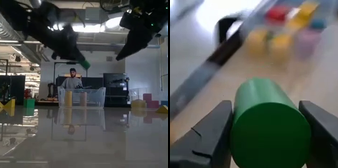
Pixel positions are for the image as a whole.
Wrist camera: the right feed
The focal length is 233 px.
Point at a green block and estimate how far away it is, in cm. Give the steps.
Location: (270, 129)
Edges: (232, 125), (310, 135)
Size in the image = √((310 - 232)² + (135 - 125)²) = 79 px
Actual size ≈ 2.8 cm
Depth = focal length × actual size / size in the image = 233 × 2.8 / 79 = 8.3 cm
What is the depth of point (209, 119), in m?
0.083
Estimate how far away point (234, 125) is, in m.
0.083
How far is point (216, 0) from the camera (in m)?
2.316
